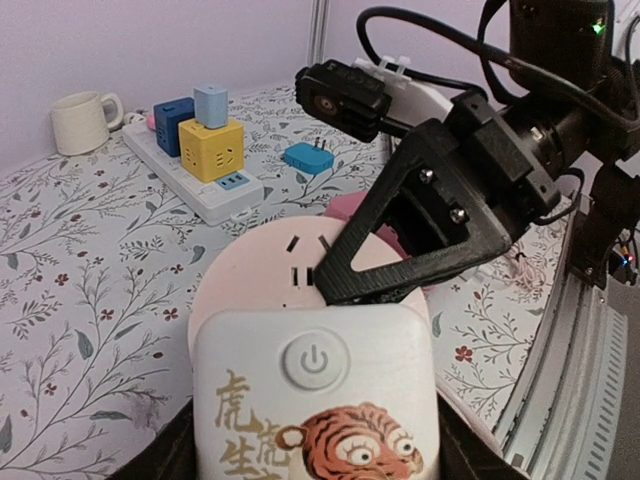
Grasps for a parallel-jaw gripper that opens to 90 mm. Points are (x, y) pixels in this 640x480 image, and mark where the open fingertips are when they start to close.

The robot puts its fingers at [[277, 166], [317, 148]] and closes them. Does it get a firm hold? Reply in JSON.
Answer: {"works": true}

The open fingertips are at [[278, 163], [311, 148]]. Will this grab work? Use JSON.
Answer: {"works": true}

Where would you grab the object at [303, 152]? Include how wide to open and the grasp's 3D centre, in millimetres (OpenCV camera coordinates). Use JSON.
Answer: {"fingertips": [[280, 157], [336, 165]], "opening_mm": 83, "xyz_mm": [-12, -109, 492]}

